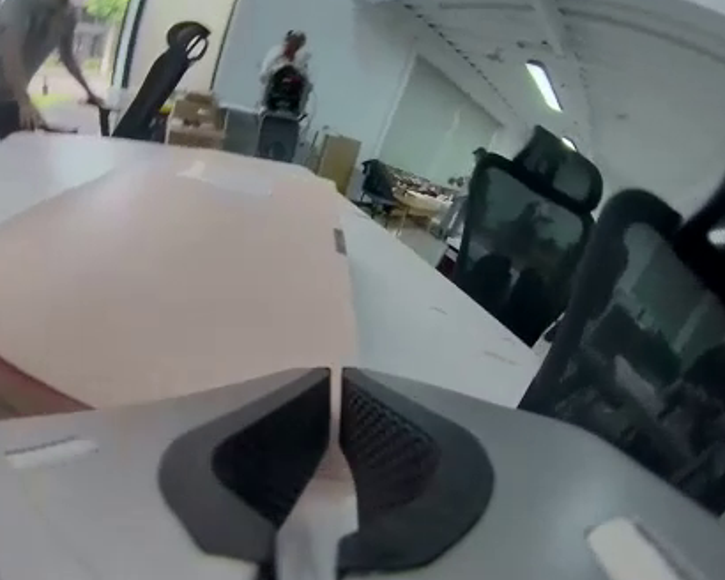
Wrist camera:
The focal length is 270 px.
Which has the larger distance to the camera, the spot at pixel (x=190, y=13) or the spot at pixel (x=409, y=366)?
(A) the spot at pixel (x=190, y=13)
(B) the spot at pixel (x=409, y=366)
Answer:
A
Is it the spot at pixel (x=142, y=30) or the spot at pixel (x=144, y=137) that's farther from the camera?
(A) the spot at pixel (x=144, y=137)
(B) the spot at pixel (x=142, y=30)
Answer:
B
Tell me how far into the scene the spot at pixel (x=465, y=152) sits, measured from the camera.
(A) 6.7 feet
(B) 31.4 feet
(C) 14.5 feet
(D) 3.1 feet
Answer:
C
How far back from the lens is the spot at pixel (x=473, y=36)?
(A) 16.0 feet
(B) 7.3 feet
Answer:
B
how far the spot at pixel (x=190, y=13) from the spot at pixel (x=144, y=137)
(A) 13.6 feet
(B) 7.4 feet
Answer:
B
